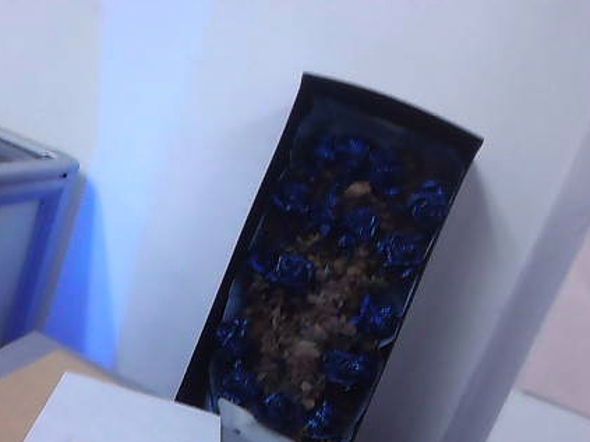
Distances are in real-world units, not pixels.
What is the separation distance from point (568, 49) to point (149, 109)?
1.762ft

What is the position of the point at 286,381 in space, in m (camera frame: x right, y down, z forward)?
(-0.010, 0.184, 0.731)

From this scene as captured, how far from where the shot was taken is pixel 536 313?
65.6cm

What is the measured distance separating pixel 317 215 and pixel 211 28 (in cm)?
30.1

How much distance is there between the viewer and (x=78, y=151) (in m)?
0.92

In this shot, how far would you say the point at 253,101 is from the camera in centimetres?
85.0

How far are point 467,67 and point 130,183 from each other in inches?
18.99

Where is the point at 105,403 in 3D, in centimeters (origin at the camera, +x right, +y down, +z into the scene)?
(-16.3, 15.7, 54.0)

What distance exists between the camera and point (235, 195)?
873 millimetres

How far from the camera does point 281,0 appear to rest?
0.82 metres

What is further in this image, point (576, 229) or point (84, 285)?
point (84, 285)

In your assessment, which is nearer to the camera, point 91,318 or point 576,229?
point 576,229

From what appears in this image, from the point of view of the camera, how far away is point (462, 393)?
2.763 feet

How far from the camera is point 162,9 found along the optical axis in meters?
0.86

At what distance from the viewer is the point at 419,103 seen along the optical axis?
804 millimetres

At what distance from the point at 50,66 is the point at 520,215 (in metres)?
0.68

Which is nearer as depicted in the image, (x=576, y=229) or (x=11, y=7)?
(x=576, y=229)

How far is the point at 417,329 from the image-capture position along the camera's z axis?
844 mm

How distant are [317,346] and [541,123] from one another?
1.232 feet

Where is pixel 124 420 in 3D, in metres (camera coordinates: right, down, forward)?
(-0.143, 0.168, 0.529)

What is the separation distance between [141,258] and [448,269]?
431 mm
